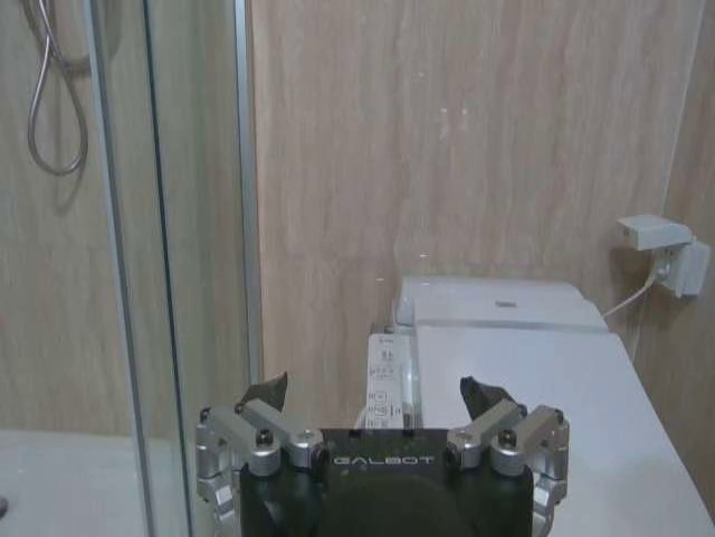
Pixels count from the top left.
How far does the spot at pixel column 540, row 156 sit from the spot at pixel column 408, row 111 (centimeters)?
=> 34.1 cm
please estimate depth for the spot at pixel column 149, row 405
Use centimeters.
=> 53.1 cm
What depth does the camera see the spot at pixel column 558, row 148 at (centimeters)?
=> 89.6 cm
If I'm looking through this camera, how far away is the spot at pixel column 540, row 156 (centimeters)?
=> 90.4 cm
